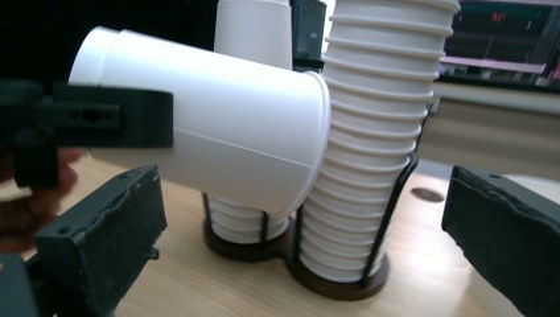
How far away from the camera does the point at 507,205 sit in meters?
0.068

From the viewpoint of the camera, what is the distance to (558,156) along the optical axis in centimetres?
132.5

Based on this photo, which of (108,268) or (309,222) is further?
(309,222)

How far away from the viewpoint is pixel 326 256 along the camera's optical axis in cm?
25.4

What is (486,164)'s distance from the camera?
145.2 centimetres

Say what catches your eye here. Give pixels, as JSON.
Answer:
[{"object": "held cup", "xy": [218, 132]}]

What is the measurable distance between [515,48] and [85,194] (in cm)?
204.2

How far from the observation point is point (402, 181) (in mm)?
214

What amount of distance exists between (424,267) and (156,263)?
27.5cm

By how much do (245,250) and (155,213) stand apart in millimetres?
221

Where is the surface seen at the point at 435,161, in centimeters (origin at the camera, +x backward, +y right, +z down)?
(-155.0, 84.6, 1.9)

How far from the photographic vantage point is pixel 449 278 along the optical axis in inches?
11.41

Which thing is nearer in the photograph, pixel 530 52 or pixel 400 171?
pixel 400 171

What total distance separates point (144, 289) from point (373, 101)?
0.243m

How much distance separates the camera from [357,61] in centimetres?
19.3

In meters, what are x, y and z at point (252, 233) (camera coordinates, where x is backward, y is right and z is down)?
(-0.288, -0.026, 0.075)

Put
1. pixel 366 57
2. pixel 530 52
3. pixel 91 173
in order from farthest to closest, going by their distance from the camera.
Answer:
pixel 530 52, pixel 91 173, pixel 366 57

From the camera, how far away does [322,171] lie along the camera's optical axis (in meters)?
0.232
